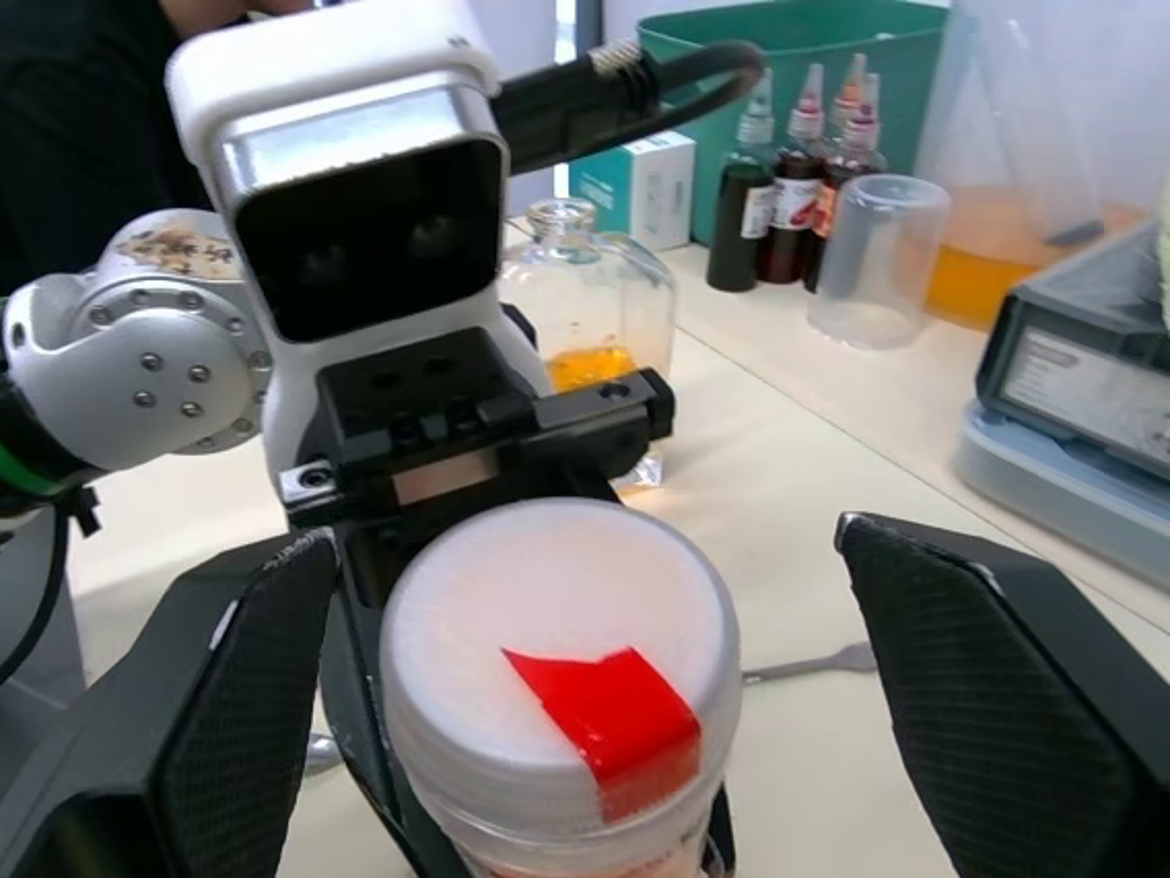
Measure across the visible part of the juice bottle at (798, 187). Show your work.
Real size ≈ 14.1 cm
Opposite edges: (781, 282), (820, 65)
Size in pixels = sqrt((820 - 781)^2 + (282 - 65)^2) = 220 px
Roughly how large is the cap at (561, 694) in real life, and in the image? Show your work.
Real size ≈ 4.3 cm
Opposite edges: (561, 499), (561, 868)
Size in pixels = 868 - 499 = 369 px
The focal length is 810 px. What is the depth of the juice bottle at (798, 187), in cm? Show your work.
Depth = focal length * real size / size in pixels = 810 * 14.1 / 220 = 51.9 cm
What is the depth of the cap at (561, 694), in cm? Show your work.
Depth = focal length * real size / size in pixels = 810 * 4.3 / 369 = 9.4 cm
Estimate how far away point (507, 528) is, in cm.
10.1
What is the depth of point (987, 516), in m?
0.38
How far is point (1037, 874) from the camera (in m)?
0.07
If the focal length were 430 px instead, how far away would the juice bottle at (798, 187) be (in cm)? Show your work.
Depth = focal length * real size / size in pixels = 430 * 14.1 / 220 = 27.6 cm
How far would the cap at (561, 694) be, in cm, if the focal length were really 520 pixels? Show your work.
Depth = focal length * real size / size in pixels = 520 * 4.3 / 369 = 6.1 cm
